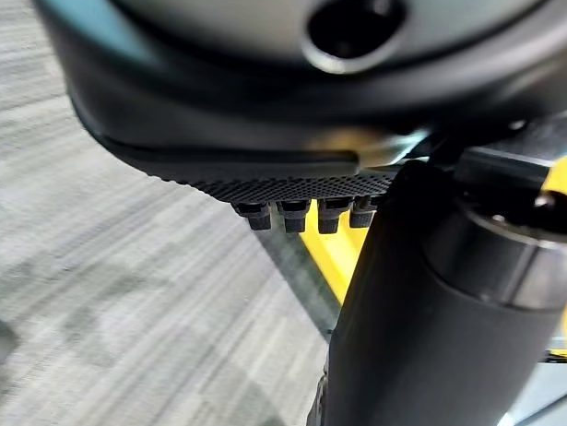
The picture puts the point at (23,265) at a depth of forty-two centimetres.
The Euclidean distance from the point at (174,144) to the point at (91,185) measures fifty-four centimetres.
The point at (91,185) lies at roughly fifty-one centimetres from the camera.
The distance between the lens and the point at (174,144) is six centimetres.
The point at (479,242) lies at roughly five centimetres from the camera.
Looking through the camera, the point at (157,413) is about forty-nine centimetres away.
